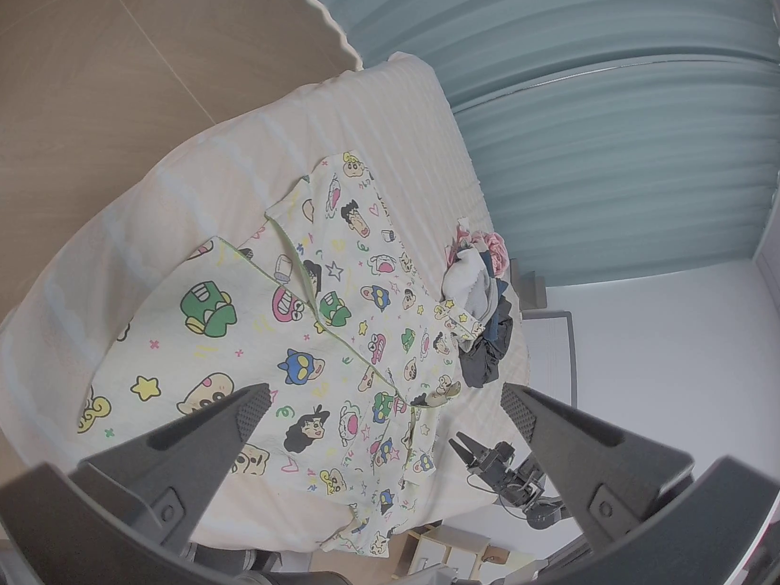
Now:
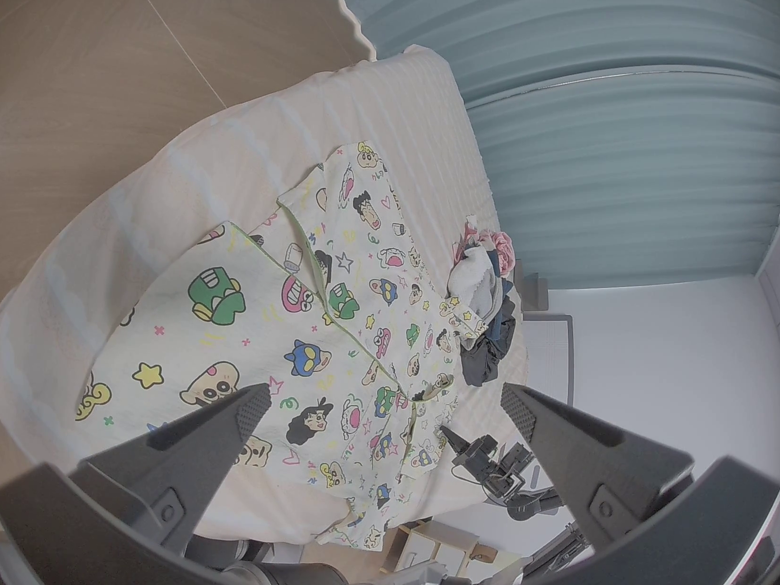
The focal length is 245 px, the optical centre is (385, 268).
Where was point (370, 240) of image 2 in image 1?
[360, 248]
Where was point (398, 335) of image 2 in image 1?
[393, 340]
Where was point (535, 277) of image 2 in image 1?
[532, 275]
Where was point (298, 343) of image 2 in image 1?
[290, 352]
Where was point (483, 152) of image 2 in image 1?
[473, 154]
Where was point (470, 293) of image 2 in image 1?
[465, 295]
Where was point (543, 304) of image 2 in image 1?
[541, 302]
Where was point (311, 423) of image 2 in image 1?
[309, 431]
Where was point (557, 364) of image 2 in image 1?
[558, 362]
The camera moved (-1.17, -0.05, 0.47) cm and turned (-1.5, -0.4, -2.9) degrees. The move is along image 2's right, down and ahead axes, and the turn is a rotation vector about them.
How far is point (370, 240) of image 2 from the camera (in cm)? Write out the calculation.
In image 1: (360, 248)
Lens distortion: small
Corrected for the turn = (360, 248) rotated by (1.5, 0.4, 2.9) degrees = (363, 240)
Shift in x = 363 - 370 = -7 px, too small to triangulate
Depth ≈ 36.6 cm
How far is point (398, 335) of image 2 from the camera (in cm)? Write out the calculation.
In image 1: (393, 340)
Lens distortion: small
Corrected for the turn = (393, 340) rotated by (1.5, 0.4, 2.9) degrees = (391, 333)
Shift in x = 391 - 398 = -7 px, too small to triangulate
Depth ≈ 39.6 cm
